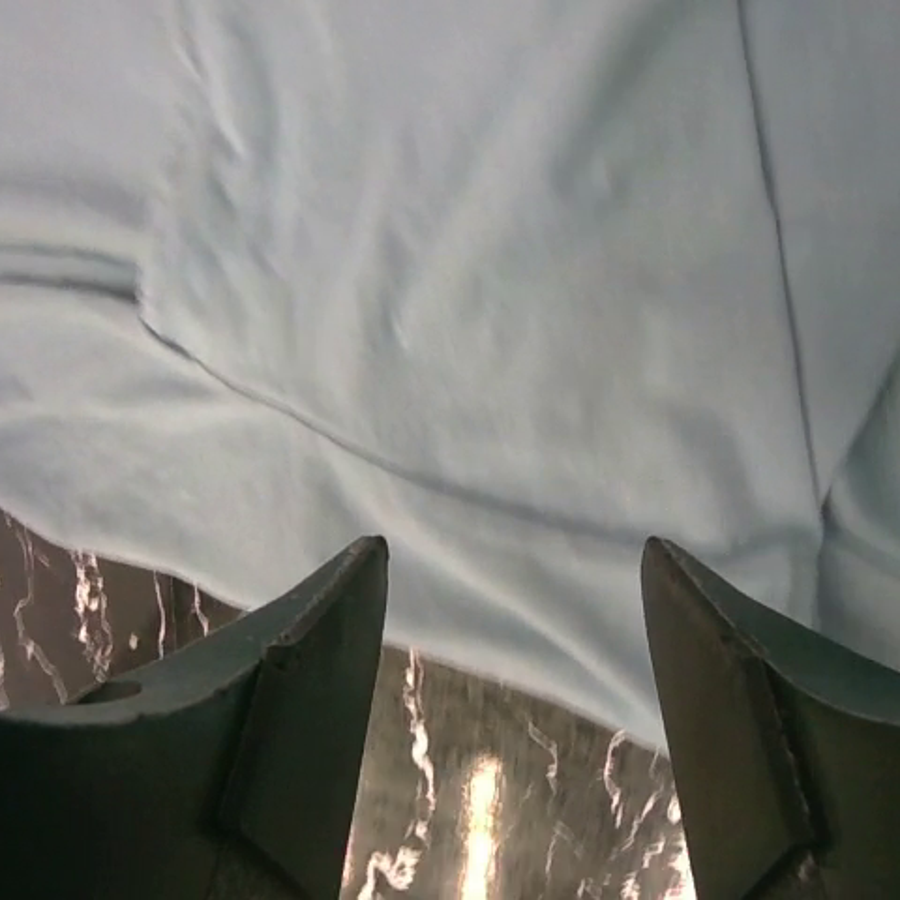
Is the cloth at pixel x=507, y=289 less than 5 centimeters from where the fingers end? Answer yes or no.
No

